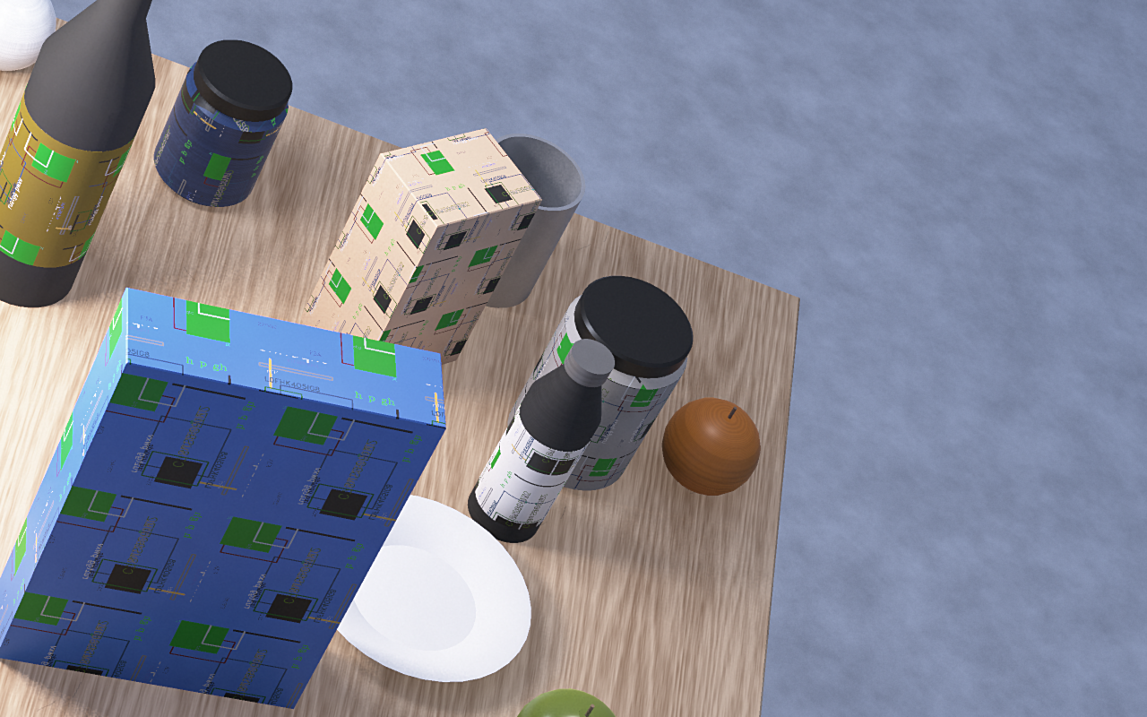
the jar at [223, 124] range from camera:
2.47 meters
lens-to-bottle at [542, 444] distance:
2.36 meters
pixel [203, 64] or the box at [217, 499] farther away:
Pixel [203, 64]
the plate at [440, 599] camera range:
2.36 meters
